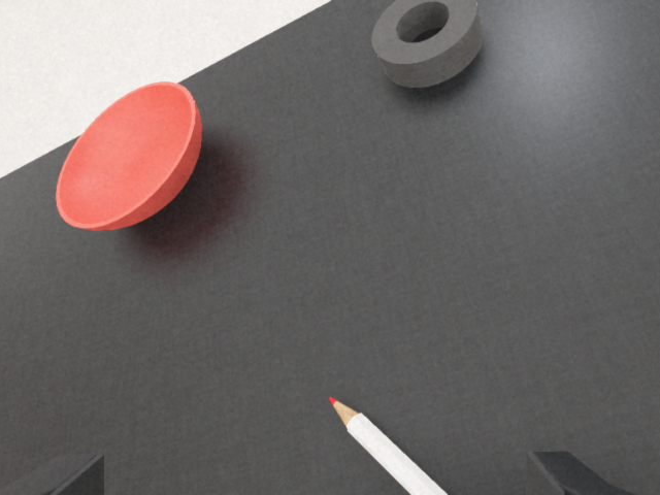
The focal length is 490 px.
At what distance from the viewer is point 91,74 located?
259.5 cm

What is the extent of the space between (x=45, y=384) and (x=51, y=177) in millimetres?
188

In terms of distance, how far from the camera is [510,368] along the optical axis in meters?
0.193

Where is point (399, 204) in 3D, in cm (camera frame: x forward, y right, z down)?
(25.4, 3.7, -2.2)

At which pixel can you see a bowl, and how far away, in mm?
(131, 159), 377 mm

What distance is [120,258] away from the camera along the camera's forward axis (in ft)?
1.111

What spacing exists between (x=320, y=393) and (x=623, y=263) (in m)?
0.142

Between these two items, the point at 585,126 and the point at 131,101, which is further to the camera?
the point at 131,101

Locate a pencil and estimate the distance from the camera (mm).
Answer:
(387, 453), 193 mm

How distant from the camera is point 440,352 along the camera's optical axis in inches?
8.25

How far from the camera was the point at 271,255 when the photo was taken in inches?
10.98

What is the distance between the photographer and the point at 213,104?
370mm

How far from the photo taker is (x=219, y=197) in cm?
32.1

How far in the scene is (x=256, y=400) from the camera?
242 millimetres

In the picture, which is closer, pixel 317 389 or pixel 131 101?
pixel 317 389

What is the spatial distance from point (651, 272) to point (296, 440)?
166 millimetres

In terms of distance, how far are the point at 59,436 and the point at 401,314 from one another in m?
0.211

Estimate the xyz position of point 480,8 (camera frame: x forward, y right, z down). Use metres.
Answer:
(0.290, 0.091, -0.144)

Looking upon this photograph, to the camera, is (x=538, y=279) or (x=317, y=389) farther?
(x=317, y=389)
